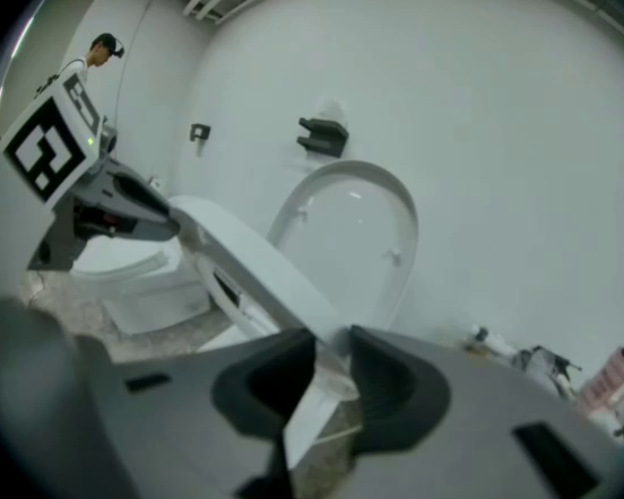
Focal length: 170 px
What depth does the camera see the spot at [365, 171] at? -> Roughly 36.3 centimeters from the viewpoint.
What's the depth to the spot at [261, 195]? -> Approximately 81.7 centimeters.
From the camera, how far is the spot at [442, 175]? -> Roughly 39.8 centimeters from the viewpoint.
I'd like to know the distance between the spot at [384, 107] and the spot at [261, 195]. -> That's roughly 65.7 centimeters.
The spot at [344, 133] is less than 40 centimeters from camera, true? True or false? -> false
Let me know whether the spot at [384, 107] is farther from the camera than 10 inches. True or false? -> true
